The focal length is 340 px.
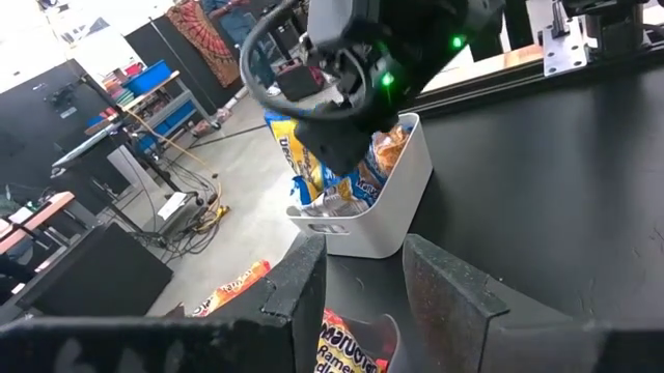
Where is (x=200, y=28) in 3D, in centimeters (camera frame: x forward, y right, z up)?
(515.7, -207.5, 250.2)

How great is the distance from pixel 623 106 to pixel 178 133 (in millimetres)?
5345

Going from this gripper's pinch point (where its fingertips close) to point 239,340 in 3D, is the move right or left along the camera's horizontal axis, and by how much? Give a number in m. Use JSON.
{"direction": "left", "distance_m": 0.020}

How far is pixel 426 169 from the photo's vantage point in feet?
1.50

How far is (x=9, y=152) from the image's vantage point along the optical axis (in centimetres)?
240.6

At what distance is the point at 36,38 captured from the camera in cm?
385.3

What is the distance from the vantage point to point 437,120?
57.0 cm

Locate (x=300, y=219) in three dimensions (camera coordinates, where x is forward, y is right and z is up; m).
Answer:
(0.392, -0.040, -0.034)

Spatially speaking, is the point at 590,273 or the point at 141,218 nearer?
the point at 590,273

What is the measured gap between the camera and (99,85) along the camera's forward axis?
2.60m

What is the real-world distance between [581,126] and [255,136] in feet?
12.76

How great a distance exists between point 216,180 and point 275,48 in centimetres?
222.0

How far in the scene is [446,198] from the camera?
1.387 feet

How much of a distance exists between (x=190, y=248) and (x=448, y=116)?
2.59 m

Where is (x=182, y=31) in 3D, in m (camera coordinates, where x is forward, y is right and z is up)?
(4.998, -2.292, 2.380)

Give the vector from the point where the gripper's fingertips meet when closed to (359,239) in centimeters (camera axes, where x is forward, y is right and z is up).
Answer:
(26.5, 1.7, -3.6)

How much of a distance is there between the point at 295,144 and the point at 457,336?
0.30 m

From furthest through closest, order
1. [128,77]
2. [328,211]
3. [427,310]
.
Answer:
[128,77] → [328,211] → [427,310]

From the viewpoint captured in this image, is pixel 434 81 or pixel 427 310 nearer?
pixel 427 310

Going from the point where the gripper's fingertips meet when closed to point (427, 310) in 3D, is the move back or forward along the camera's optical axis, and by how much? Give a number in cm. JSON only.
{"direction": "back", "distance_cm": 2.6}

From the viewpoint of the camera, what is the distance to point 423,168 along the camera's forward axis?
44.8cm

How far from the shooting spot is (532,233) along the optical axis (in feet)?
1.07

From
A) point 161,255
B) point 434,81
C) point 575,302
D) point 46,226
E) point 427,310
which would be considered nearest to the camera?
point 427,310

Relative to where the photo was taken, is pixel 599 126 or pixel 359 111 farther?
pixel 599 126

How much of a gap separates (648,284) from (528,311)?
0.911 ft

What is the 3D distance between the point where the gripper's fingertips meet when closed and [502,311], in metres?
0.05

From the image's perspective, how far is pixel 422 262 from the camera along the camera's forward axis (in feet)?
0.28
